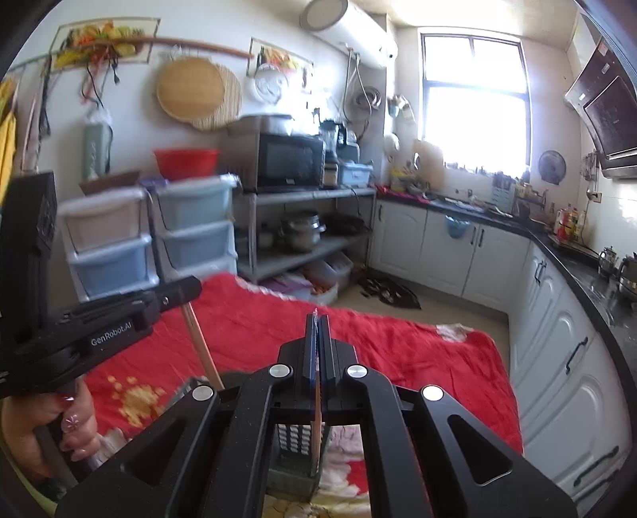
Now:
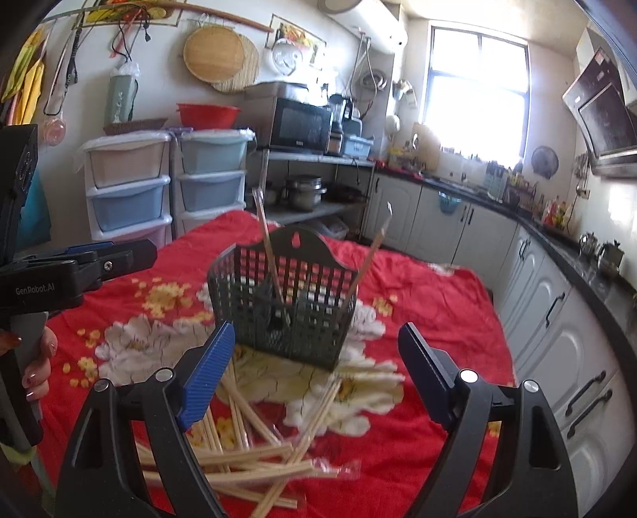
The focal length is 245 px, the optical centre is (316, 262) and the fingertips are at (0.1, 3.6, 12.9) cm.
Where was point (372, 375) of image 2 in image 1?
[353, 507]
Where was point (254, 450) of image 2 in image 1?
out of view
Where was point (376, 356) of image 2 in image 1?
[360, 484]
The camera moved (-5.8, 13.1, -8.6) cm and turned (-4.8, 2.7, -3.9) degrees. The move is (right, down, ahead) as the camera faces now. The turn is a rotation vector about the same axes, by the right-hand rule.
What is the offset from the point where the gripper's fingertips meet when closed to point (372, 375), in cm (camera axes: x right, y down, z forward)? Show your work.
In image 1: (353, 507)
Lens distortion: too large to triangulate
Depth: about 28.7 cm
Right of the camera: about 7.3 cm
Down from the camera: about 14.6 cm
From the fingertips = (right, down, depth) - fingertips = (7.3, 14.6, 28.7) - (0.1, 3.6, 12.9) = (7.2, 11.0, 15.8) cm
If I closed now, would that point be between the fingertips? no
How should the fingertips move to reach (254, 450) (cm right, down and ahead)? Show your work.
In image 1: out of view, so can't triangulate
Depth: about 17.7 cm
Right of the camera: about -5.9 cm
Down from the camera: about 17.9 cm
From the fingertips = (right, down, depth) - fingertips = (-5.9, 17.9, 17.7) - (0.1, 3.6, 12.9) = (-6.0, 14.3, 4.8) cm
If I closed now, would that point be between the fingertips? no
